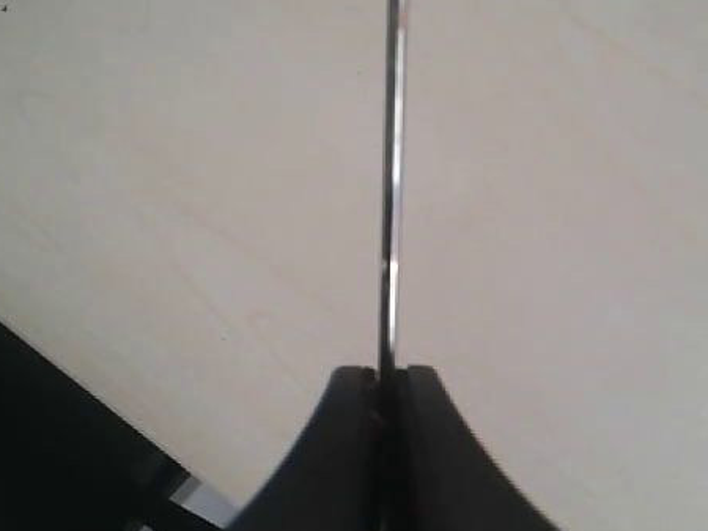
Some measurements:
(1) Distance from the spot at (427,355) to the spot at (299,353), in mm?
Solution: 44 mm
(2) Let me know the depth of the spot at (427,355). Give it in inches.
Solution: 10.4 in
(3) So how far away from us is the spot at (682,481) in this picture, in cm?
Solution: 26.4 cm
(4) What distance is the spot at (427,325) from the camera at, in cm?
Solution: 26.3 cm
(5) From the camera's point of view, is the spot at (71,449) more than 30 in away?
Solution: No
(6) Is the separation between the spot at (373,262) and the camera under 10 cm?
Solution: No
